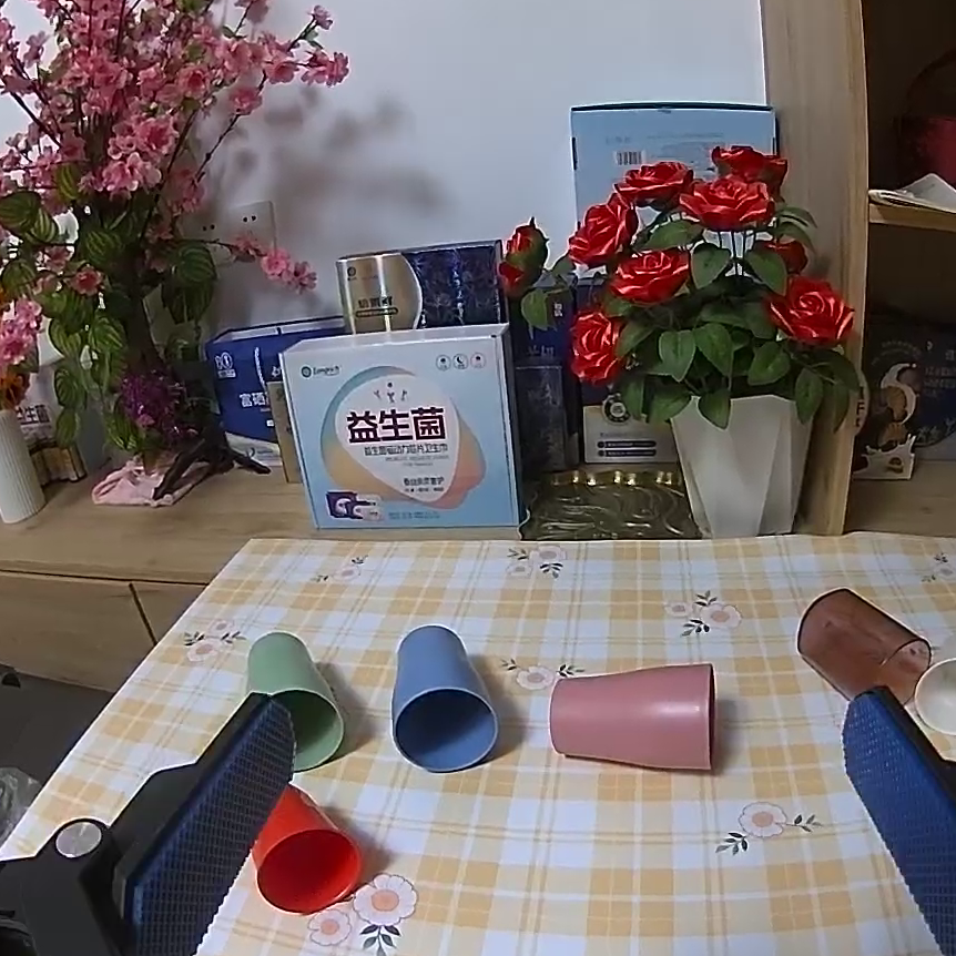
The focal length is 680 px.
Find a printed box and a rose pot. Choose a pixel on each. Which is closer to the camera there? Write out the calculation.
Printed box: pixel (415, 445), depth ≈ 78.0 cm
Rose pot: pixel (742, 461), depth ≈ 68.1 cm
Depths: 68.1 < 78.0
Closer: rose pot
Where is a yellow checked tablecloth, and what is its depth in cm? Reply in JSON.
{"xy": [570, 927], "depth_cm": 32.5}
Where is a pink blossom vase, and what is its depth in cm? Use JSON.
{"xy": [16, 461], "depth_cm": 89.9}
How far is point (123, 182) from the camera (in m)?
0.704
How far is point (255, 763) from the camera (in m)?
0.095
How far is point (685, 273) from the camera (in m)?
0.536
